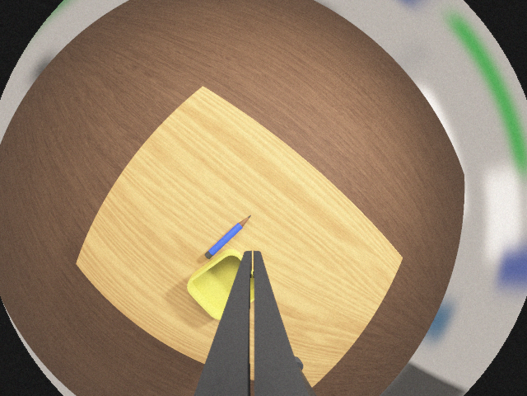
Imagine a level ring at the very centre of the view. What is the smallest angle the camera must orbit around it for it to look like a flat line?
76°.
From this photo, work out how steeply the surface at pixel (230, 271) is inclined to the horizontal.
0°.
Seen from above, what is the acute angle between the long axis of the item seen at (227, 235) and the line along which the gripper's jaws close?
43°.
